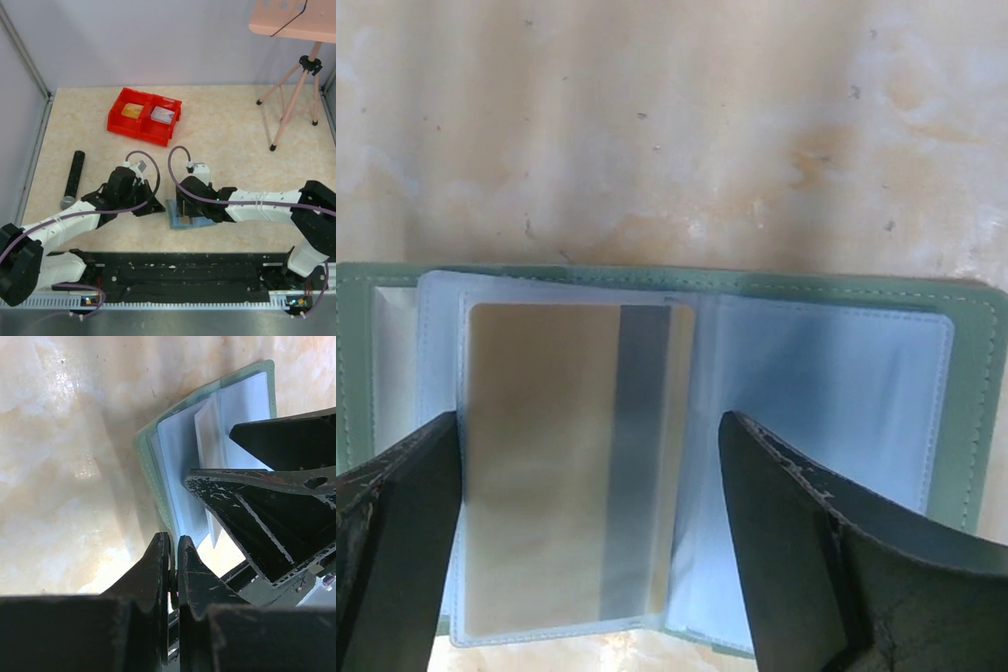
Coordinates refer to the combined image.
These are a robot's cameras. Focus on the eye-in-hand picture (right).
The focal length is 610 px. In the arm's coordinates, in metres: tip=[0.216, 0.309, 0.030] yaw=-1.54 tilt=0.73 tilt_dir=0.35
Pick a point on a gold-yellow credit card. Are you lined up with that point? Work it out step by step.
Gold-yellow credit card: pixel (556, 462)
Spot straight below the gripper: (593, 423)
Error right in the picture ~ -0.006 m
Error up in the picture ~ -0.007 m
Picture right, in the arm's axes = (cos(yaw), sin(yaw)) = (cos(-1.54), sin(-1.54)) = (0.031, -1.000)
Picture up, in the arm's axes = (-sin(yaw), cos(yaw)) = (1.000, 0.031)
Move = error right * picture right + error up * picture up = -0.006 * (0.031, -1.000) + (-0.007) * (1.000, 0.031) = (-0.007, 0.006) m
New position = tip + move = (0.216, 0.309) + (-0.007, 0.006) = (0.209, 0.315) m
Length of the move = sqrt((-0.007)**2 + 0.006**2) = 0.009 m
Lined up (within 0.02 m)? 0.009 < 0.02, so yes
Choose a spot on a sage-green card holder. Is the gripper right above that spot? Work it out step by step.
Sage-green card holder: pixel (988, 420)
Spot straight below the gripper: (593, 423)
Error right in the picture ~ 0.091 m
Error up in the picture ~ 0.004 m
Picture right, in the arm's axes = (cos(yaw), sin(yaw)) = (cos(-1.54), sin(-1.54)) = (0.031, -1.000)
Picture up, in the arm's axes = (-sin(yaw), cos(yaw)) = (1.000, 0.031)
Move = error right * picture right + error up * picture up = 0.091 * (0.031, -1.000) + 0.004 * (1.000, 0.031) = (0.007, -0.091) m
New position = tip + move = (0.216, 0.309) + (0.007, -0.091) = (0.223, 0.218) m
Length of the move = sqrt(0.007**2 + (-0.091)**2) = 0.091 m
Lined up (within 0.02 m)? 0.091 >= 0.02, so no
